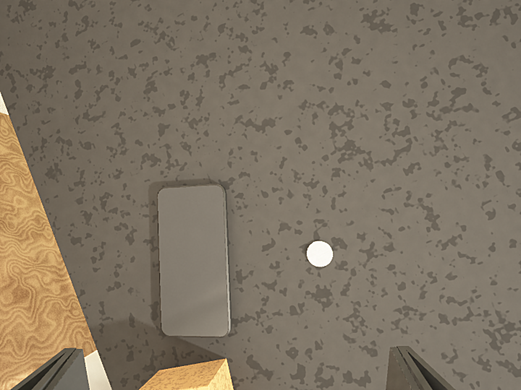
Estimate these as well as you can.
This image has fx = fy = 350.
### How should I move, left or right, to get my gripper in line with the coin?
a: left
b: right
b

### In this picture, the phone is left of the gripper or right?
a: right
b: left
b

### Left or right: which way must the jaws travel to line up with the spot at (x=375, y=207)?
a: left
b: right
b

